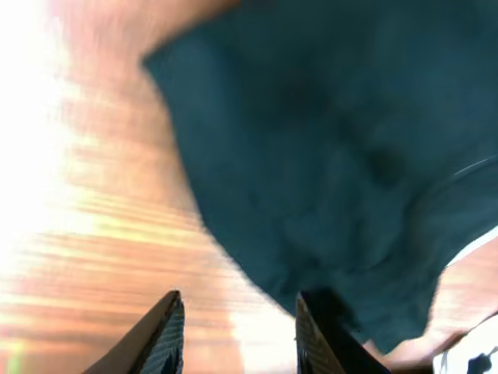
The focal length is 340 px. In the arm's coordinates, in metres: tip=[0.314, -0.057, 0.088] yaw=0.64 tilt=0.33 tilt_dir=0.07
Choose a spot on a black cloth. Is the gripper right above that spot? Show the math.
Black cloth: at (371, 113)
Spot straight below the gripper: (186, 139)
Gap right in the image: about 0.104 m
Gap up in the image: about 0.006 m
Image right, in the arm's axes = (cos(yaw), sin(yaw)) = (cos(0.64), sin(0.64)) = (0.802, 0.597)
Image up, in the arm's axes = (-sin(yaw), cos(yaw)) = (-0.597, 0.802)
Move = gap right * image right + gap up * image up = 0.104 * (0.802, 0.597) + 0.006 * (-0.597, 0.802) = (0.080, 0.067) m
Goal = tip + move = (0.314, -0.057) + (0.080, 0.067) = (0.394, 0.010) m
Length of the move = sqrt(0.080^2 + 0.067^2) = 0.104 m
Lined up (within 0.02 m)? 0.104 >= 0.02, so no
